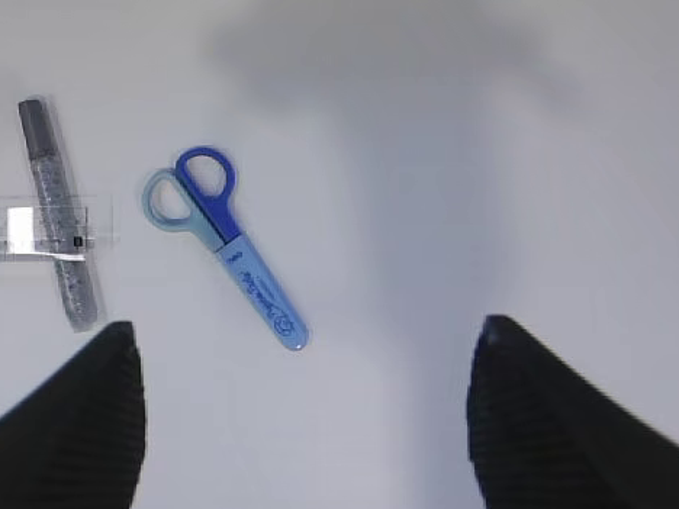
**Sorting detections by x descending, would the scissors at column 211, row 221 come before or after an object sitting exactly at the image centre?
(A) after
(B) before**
A

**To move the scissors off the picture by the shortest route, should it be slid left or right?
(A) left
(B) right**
A

